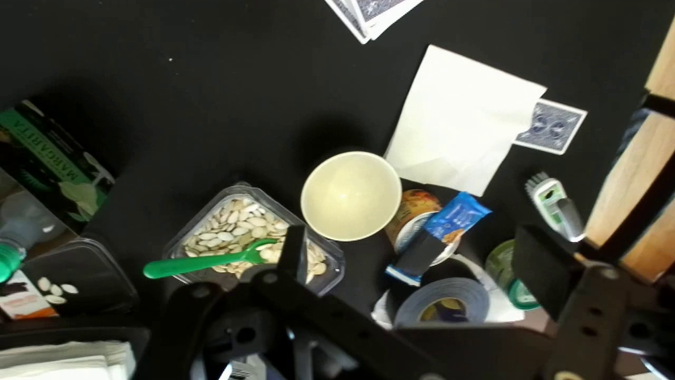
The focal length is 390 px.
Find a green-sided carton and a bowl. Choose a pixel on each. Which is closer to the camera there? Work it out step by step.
Green-sided carton: at (58, 158), depth ≈ 35.8 cm
Bowl: at (350, 197), depth ≈ 45.9 cm
Comparison: 35.8 < 45.9
Closer: green-sided carton
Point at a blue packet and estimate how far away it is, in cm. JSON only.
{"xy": [456, 217], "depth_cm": 46.7}
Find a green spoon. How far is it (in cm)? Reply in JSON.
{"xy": [211, 261], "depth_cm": 42.7}
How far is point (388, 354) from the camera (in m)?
0.076
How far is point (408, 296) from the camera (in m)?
0.558
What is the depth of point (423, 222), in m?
0.475
